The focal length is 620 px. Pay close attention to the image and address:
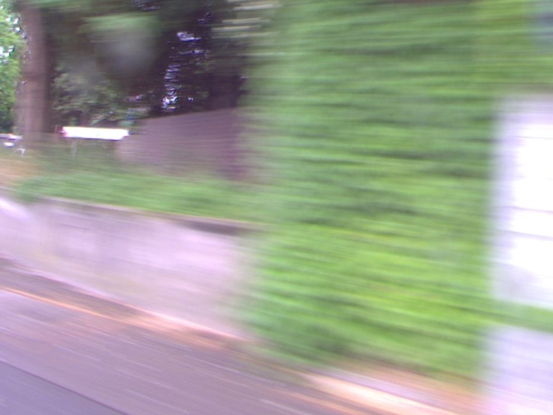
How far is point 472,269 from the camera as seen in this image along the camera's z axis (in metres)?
4.12

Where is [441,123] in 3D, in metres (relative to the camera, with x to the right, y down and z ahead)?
(1.18, -0.57, 4.34)

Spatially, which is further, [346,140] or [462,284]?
[346,140]

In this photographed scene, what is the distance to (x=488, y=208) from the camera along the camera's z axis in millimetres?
4146

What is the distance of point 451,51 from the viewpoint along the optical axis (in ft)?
14.0

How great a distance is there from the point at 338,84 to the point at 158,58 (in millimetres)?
7968

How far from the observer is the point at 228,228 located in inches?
215

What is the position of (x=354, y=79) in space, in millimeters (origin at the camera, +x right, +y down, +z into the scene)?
(590, -921, 4626)

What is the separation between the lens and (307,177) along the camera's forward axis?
182 inches

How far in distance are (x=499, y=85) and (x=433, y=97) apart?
451 mm

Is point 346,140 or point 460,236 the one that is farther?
point 346,140

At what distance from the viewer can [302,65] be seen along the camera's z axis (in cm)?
472

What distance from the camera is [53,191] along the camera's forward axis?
24.5ft

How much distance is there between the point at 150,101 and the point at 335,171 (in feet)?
54.7

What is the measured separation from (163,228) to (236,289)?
103 centimetres

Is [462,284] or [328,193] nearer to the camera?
[462,284]

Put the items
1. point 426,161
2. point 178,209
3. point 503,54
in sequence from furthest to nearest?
point 178,209 → point 426,161 → point 503,54

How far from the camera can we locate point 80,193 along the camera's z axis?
7349mm

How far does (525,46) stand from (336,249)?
1.92m

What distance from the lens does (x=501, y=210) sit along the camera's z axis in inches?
162

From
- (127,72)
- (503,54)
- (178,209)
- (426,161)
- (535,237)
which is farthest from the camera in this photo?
(127,72)

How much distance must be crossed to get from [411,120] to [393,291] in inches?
47.2

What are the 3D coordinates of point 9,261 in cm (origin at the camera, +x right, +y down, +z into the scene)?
(-334, 65, 798)
